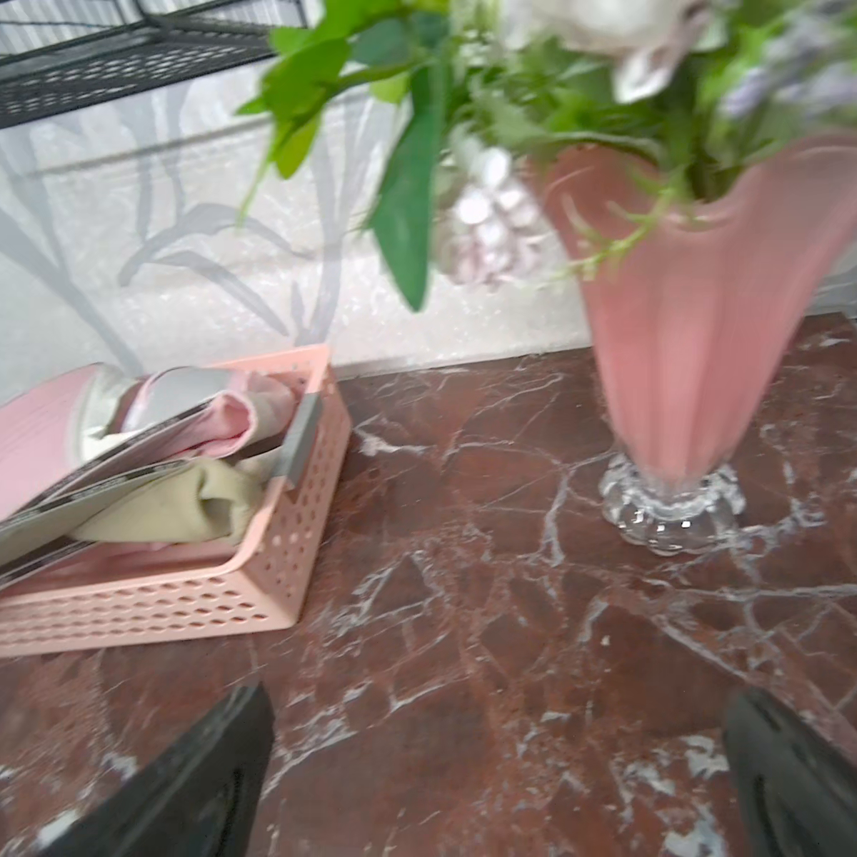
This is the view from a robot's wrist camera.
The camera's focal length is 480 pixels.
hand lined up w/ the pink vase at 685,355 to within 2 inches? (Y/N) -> N.
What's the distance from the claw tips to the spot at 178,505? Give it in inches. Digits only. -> 10.3
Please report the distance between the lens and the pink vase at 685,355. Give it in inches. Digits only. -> 8.1
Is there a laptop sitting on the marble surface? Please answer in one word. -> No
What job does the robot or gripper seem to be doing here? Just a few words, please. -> Possibly tidying items on a counter
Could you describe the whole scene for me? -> A reddish-brown marble surface with white veins holds a pink vase with a clear base, filled with flowers and green leaves. To the left is a pink perforated basket containing folded fabric items that look like caps, in pink and khaki tones. Behind them is a pale wall with a grey plant pattern, with part of a black mesh rack at the top left and two dark gripper fingers at the bottom.
